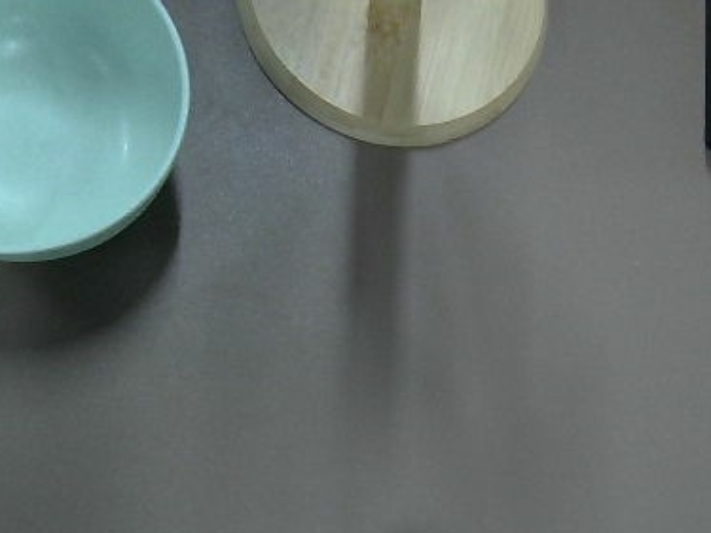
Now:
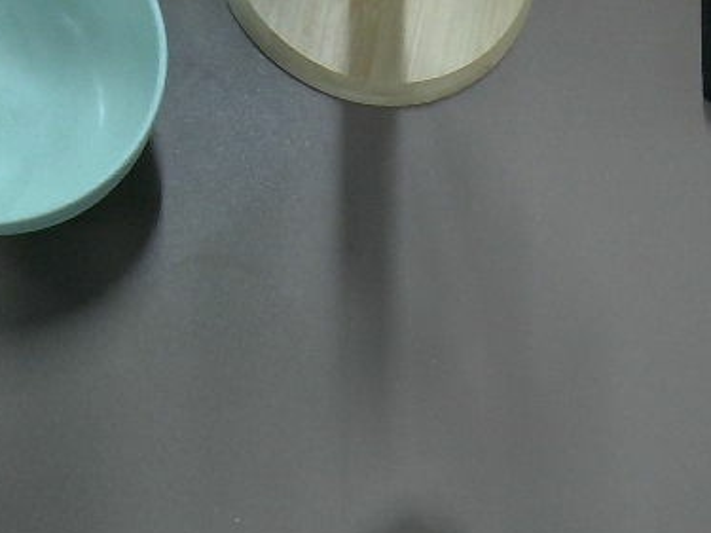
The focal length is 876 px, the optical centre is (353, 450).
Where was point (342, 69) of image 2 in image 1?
[356, 111]
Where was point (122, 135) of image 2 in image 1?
[144, 170]
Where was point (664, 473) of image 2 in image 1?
[657, 508]
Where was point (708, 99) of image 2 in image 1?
[710, 148]
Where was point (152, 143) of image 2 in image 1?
[172, 176]
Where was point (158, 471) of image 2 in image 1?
[166, 491]
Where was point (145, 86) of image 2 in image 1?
[167, 124]
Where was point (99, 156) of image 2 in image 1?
[121, 188]
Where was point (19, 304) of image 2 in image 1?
[40, 326]
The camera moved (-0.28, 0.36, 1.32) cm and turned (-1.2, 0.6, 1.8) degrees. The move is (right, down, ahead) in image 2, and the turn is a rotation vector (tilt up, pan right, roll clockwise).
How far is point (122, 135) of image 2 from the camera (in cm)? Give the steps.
Same point in image 1: (144, 170)
Lens distortion: small
Corrected for the turn = (144, 170) rotated by (1.2, -0.6, -1.8) degrees = (124, 156)
Parallax in y = 156 - 135 = 21 px
Pixels from centre = 156 - 450 = -294 px
Depth = (focal length × move down - pixels from centre × move ahead) / parallax = (876 × 0.36 - (-294) × 1.32) / 21 = (315.36 - (-388.08)) / 21 = 703.44 / 21 = 33.5 cm
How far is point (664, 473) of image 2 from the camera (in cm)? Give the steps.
Same point in image 1: (657, 508)
Lens distortion: small
Corrected for the turn = (657, 508) rotated by (1.2, -0.6, -1.8) degrees = (648, 480)
Parallax in x = 648 - 664 = -16 px
Pixels from centre = 648 - 353 = 295 px
Depth = (focal length × move right - pixels from centre × move ahead) / parallax = (876 × (-0.28) - 295 × 1.32) / (-16) = (-245.28 - 389.4) / (-16) = -634.68 / (-16) = 39.7 cm
